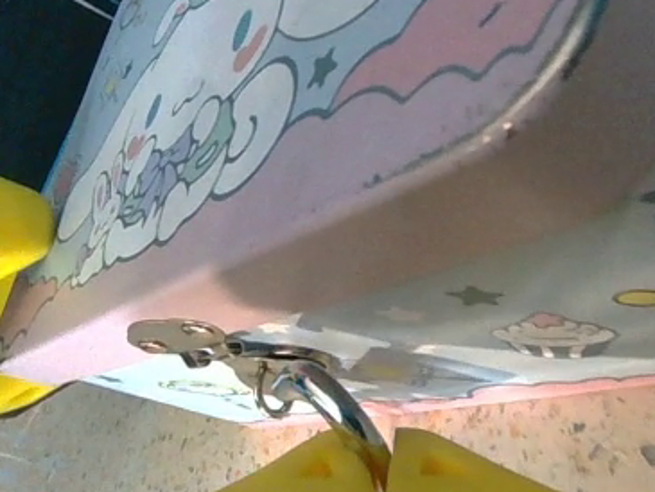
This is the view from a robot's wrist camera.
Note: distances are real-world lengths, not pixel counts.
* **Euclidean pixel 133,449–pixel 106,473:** 2 cm
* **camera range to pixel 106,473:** 29 cm
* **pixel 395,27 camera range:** 7 cm
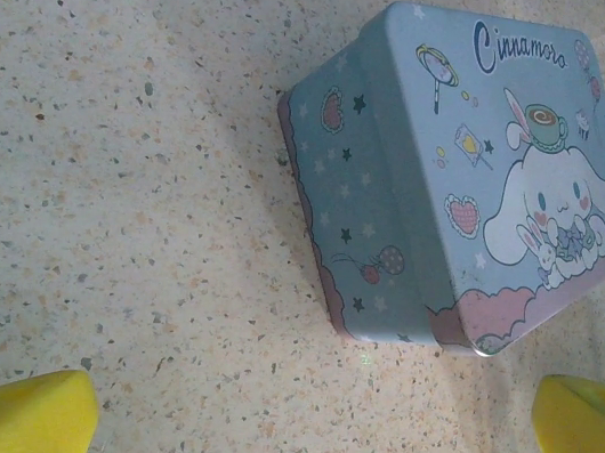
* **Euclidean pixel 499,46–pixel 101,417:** 21 cm
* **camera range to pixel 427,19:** 16 cm
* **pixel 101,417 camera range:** 15 cm
